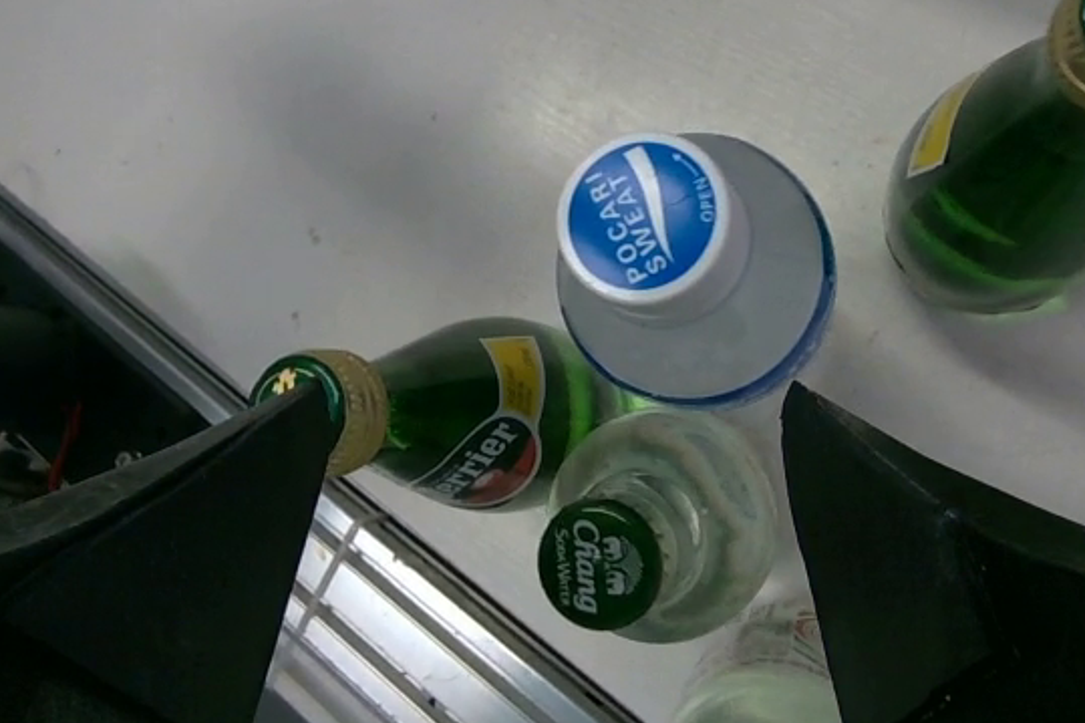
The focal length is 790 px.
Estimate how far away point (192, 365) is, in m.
0.41
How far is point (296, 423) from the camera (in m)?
0.14
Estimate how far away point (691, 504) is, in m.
0.20
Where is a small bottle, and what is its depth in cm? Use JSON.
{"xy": [659, 540], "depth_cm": 17.0}
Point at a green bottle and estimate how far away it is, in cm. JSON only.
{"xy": [1021, 182], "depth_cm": 18.1}
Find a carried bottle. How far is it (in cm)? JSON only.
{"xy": [695, 272], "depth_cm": 12.5}
